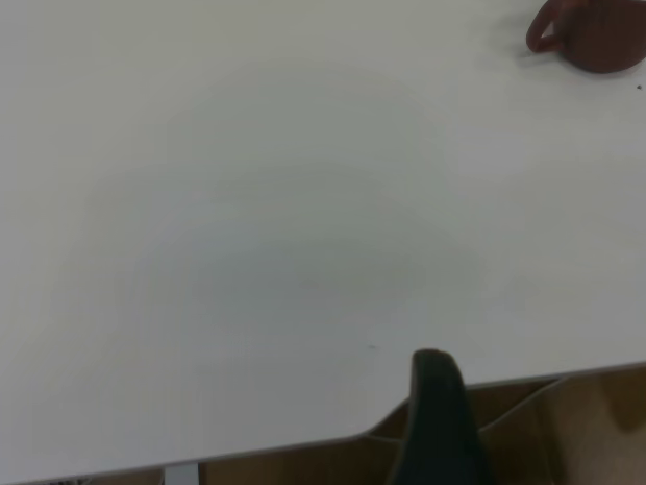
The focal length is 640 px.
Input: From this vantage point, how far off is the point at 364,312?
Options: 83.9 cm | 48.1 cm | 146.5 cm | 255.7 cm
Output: 48.1 cm
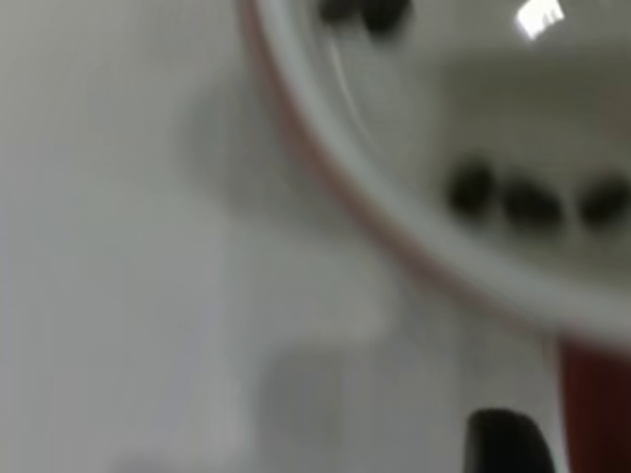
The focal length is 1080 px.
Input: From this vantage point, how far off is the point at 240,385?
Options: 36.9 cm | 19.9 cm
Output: 19.9 cm
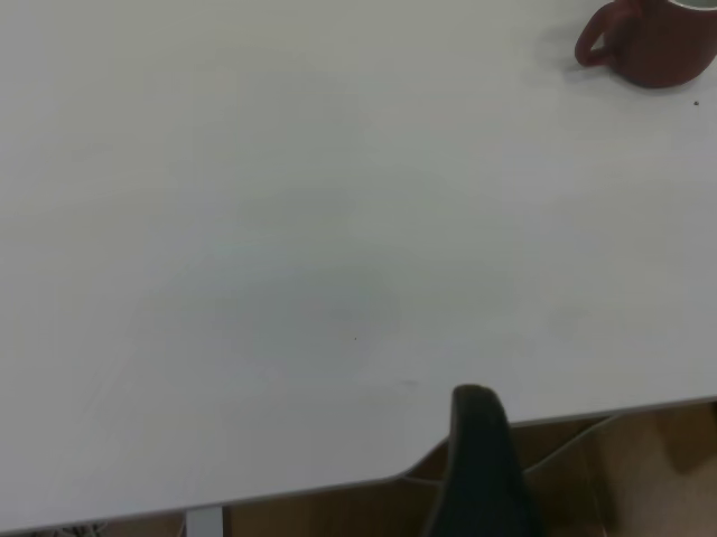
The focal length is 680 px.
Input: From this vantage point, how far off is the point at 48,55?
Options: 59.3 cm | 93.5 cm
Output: 59.3 cm
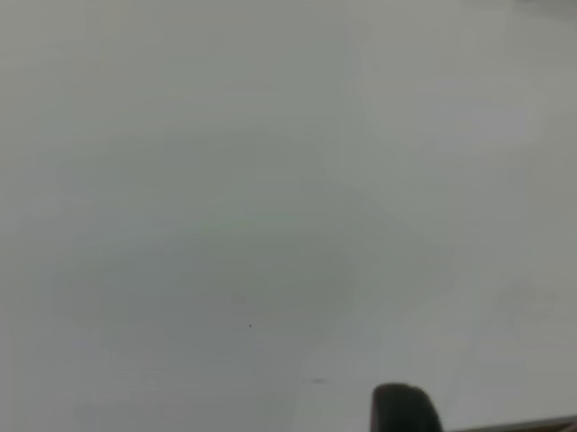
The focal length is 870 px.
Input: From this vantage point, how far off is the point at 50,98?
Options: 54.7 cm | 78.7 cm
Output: 54.7 cm
